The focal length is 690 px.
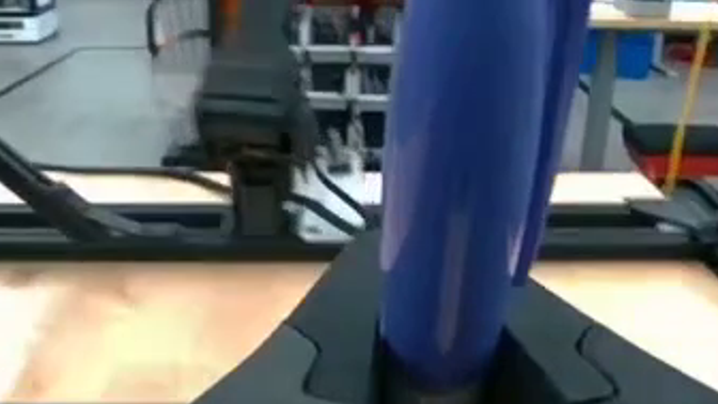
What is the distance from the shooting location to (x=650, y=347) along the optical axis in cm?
46.4

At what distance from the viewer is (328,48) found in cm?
204.4

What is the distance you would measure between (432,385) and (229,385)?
0.023 m

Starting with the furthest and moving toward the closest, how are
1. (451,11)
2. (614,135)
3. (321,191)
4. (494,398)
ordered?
(614,135)
(321,191)
(494,398)
(451,11)

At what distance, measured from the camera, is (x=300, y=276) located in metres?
0.537

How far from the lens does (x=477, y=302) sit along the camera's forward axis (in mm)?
69

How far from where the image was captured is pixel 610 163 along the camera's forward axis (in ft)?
8.488

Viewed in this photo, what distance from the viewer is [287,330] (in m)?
0.073

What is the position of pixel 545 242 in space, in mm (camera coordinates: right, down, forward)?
(149, 31, 558)

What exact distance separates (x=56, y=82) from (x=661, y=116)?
3.317m

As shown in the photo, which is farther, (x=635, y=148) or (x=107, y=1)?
(x=107, y=1)

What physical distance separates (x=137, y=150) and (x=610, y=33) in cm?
196.6

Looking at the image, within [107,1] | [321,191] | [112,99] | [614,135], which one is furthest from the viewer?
[107,1]

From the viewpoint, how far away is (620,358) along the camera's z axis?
0.068 m

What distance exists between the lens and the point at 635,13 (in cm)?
202.1

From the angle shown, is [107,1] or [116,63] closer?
[116,63]

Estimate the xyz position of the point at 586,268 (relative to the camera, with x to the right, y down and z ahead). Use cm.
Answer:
(18.0, 5.1, 55.3)

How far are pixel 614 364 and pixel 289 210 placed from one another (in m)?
0.500

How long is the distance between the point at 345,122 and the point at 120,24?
3490 millimetres

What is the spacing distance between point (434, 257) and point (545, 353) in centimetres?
1.4

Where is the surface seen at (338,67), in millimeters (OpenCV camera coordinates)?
(-63, -414, 2078)

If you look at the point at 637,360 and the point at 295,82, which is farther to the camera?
the point at 295,82

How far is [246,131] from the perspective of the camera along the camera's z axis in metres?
0.515
